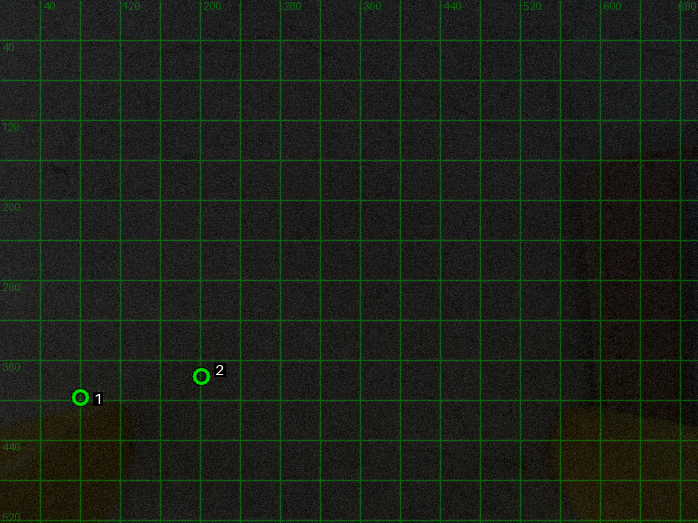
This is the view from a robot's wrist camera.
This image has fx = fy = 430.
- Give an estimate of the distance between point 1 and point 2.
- Approximately 1.1 inches.
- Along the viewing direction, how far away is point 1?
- Roughly 3.7 inches.
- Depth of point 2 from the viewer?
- Depth: 3.6 inches.
